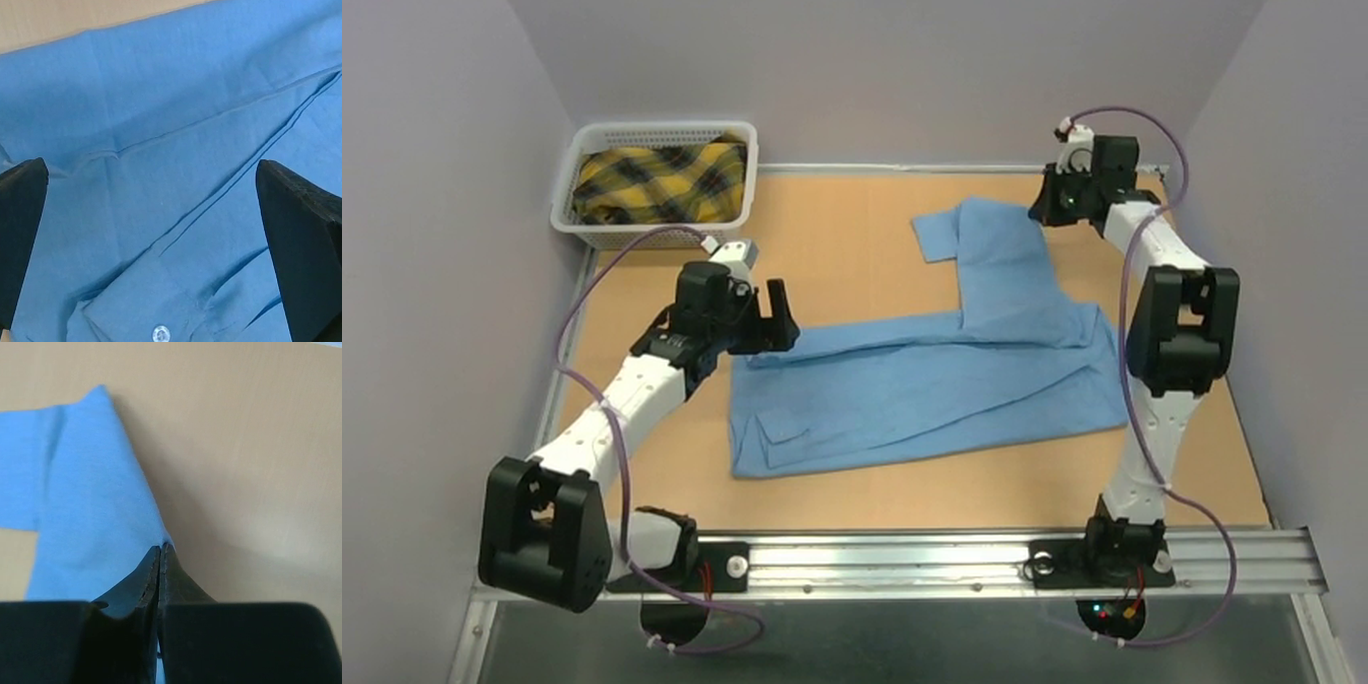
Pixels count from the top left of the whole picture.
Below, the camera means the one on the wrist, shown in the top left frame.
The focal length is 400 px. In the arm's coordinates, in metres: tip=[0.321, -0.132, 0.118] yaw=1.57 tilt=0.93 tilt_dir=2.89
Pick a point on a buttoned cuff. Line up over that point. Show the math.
Buttoned cuff: at (162, 334)
Spot straight below the gripper: (107, 150)
Error right in the picture ≈ 0.033 m
Error up in the picture ≈ -0.120 m
Picture right, in the arm's axes = (cos(yaw), sin(yaw)) = (cos(1.57), sin(1.57)) = (0.001, 1.000)
Picture up, in the arm's axes = (-sin(yaw), cos(yaw)) = (-1.000, 0.001)
Move = error right * picture right + error up * picture up = 0.033 * (0.001, 1.000) + (-0.120) * (-1.000, 0.001) = (0.120, 0.033) m
Target = tip + move = (0.321, -0.132) + (0.120, 0.033) = (0.441, -0.099) m
Length of the move = sqrt(0.120^2 + 0.033^2) = 0.124 m
Lined up already (within 0.02 m)? 0.124 >= 0.02, so no
